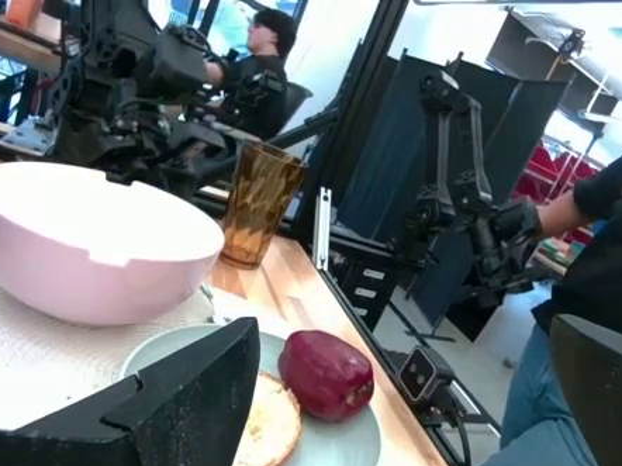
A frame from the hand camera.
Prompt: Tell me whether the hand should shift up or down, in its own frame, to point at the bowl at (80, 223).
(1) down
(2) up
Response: (1)

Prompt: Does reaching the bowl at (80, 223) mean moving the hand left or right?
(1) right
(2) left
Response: (2)

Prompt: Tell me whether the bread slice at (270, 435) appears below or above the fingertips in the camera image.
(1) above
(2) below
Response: (2)

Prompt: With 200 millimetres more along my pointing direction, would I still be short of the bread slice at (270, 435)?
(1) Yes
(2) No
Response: (2)

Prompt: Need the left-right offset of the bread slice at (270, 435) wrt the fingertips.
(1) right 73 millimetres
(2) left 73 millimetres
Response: (2)

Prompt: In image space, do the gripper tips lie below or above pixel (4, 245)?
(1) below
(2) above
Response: (1)

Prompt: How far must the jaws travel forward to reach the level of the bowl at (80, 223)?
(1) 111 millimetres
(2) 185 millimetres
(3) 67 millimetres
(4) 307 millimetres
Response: (4)

